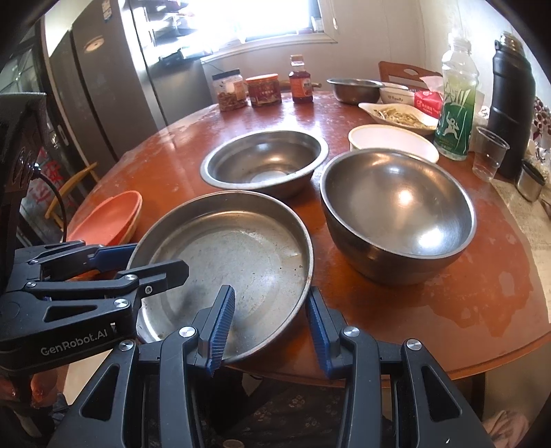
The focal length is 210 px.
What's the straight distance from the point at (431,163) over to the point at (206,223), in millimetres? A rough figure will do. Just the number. 204
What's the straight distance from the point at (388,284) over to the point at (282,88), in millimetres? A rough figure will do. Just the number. 1409
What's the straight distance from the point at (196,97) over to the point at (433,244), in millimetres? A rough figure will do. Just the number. 1474
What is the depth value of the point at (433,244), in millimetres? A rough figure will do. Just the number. 120
